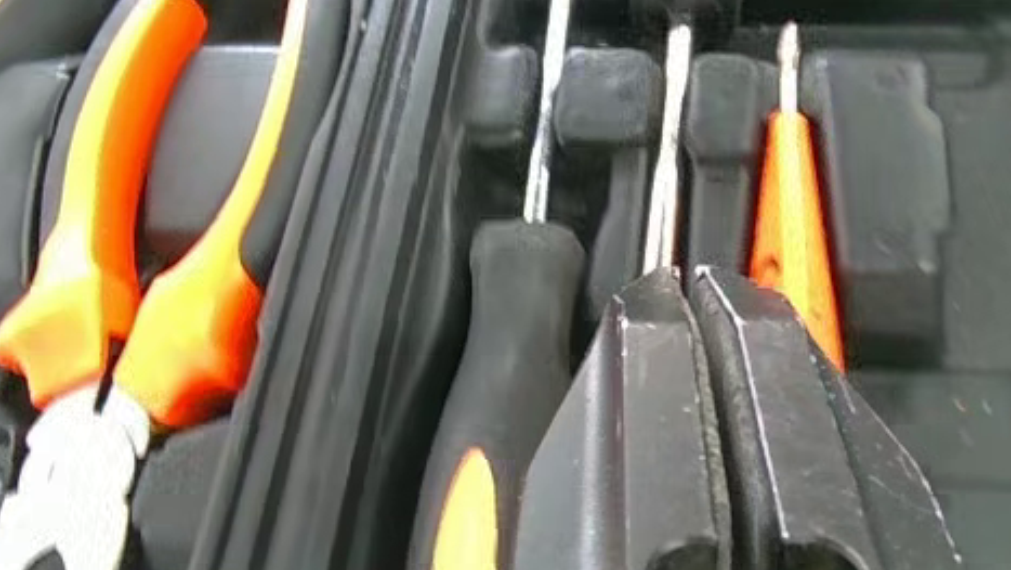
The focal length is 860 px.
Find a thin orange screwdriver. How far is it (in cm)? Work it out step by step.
Pixel: (793, 222)
Opposite edges: (756, 205), (822, 197)
Span in pixels = √((822 − 756)² + (205 − 197)²) = 66 px
Real span ≈ 1.1 cm
Depth = focal length × real span / span in pixels = 860 × 1.1 / 66 = 14.3 cm
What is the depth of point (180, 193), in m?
0.153
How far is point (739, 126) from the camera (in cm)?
14.2
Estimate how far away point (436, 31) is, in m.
0.151
